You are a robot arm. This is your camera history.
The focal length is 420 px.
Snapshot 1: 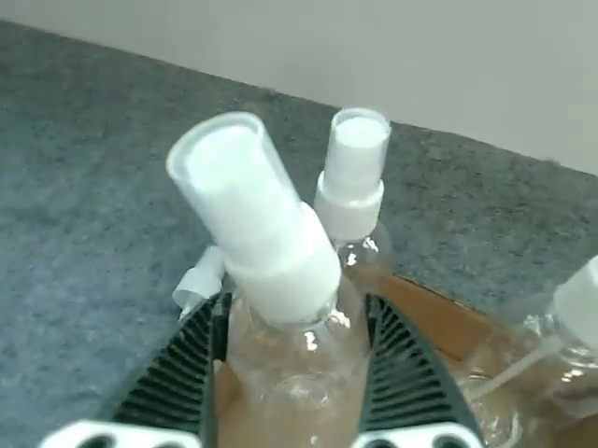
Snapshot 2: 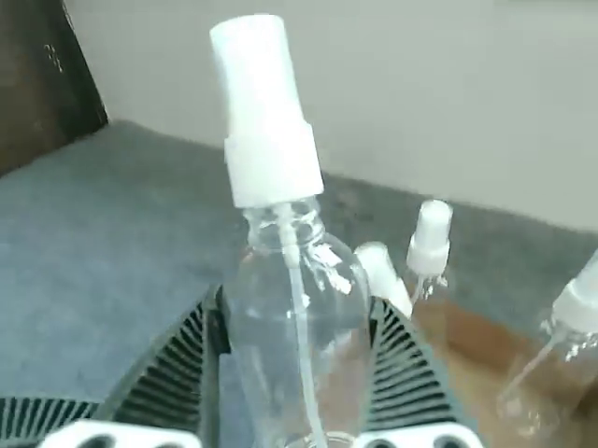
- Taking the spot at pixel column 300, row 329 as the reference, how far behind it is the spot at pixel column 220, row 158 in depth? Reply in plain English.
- The spot at pixel column 220, row 158 sits deeper in the scene than the spot at pixel column 300, row 329, by 462 mm.
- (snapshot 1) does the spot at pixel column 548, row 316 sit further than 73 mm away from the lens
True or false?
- true
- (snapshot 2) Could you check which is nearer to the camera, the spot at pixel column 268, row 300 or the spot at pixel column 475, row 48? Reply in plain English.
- Between the spot at pixel column 268, row 300 and the spot at pixel column 475, row 48, the lens is nearest to the spot at pixel column 268, row 300.
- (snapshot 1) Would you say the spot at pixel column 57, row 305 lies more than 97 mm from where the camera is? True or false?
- true
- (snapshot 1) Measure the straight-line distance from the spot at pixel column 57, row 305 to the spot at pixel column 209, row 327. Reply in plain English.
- The spot at pixel column 57, row 305 and the spot at pixel column 209, row 327 sit about 178 mm from each other.
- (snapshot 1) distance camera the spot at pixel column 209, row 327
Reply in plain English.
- The estimated depth of the spot at pixel column 209, row 327 from the camera is 106 mm.
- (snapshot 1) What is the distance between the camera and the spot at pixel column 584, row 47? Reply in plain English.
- The camera sees the spot at pixel column 584, row 47 at a depth of 264 mm.
